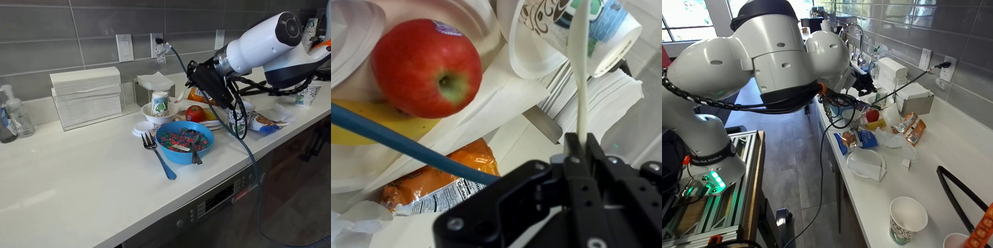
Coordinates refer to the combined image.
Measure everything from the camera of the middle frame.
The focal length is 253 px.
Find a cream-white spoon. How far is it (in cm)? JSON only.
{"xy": [582, 85], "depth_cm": 15.1}
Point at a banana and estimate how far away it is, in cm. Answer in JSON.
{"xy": [393, 120], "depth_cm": 21.2}
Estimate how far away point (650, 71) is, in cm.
44.8
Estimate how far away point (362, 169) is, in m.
0.24
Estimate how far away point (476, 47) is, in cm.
24.9
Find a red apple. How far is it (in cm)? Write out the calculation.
Position in the image: (427, 69)
Edge pixels: (384, 96), (470, 41)
Size in pixels = √((470 - 384)² + (96 - 41)²) = 102 px
Real size ≈ 7.1 cm
Depth = focal length × real size / size in pixels = 253 × 7.1 / 102 = 17.6 cm
